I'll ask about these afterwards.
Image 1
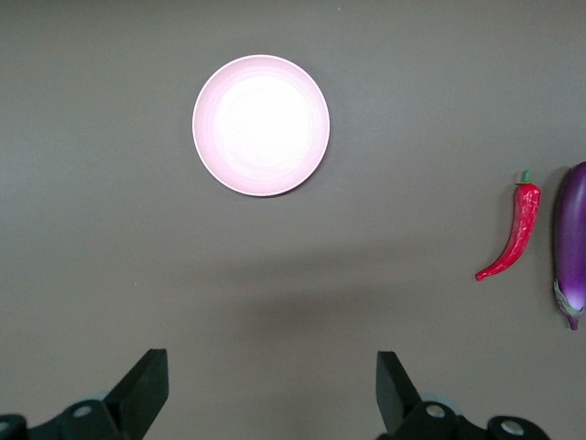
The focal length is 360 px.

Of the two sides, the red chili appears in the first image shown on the right.
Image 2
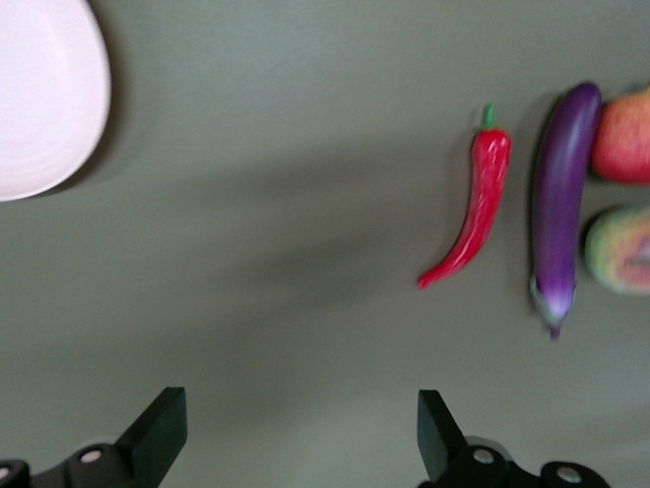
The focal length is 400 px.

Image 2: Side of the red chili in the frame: right.
